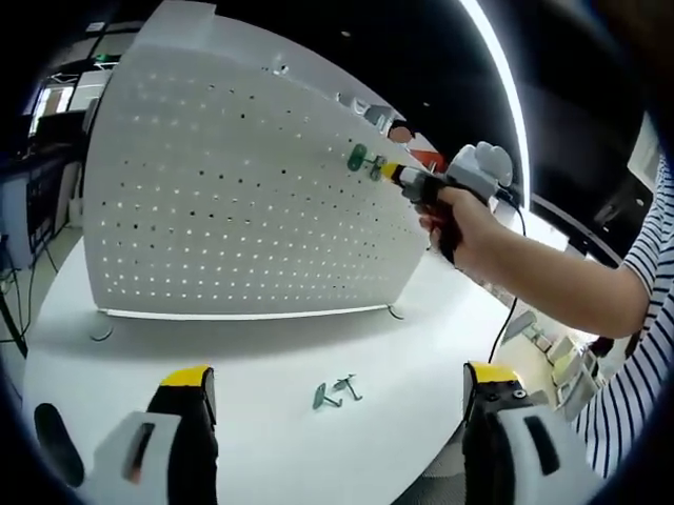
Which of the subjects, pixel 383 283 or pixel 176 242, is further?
pixel 383 283

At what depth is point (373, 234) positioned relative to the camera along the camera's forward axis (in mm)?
429

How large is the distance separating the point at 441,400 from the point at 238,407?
1.221 ft

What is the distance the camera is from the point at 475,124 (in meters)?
2.470

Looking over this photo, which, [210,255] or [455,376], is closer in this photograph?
[210,255]

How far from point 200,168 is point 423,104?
363.7 centimetres

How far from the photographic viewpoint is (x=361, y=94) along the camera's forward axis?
2515mm

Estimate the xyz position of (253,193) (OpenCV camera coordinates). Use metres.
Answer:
(-0.109, -0.089, 0.262)

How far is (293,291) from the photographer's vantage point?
0.394m

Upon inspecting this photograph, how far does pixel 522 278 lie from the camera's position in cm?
15.6

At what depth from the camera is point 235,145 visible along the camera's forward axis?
0.216 m

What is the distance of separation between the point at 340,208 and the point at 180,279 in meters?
0.270

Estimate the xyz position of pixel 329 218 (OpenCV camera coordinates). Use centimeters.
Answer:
(-1.5, -7.0, 35.1)

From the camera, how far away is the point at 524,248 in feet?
0.509

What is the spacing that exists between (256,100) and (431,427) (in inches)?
21.42

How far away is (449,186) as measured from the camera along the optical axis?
9.18 inches

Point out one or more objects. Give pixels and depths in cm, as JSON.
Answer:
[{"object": "white perforated mounting plate", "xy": [232, 200], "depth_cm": 25.1}, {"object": "white round table", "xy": [263, 368], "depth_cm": 29.0}]

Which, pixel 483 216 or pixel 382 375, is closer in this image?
pixel 483 216
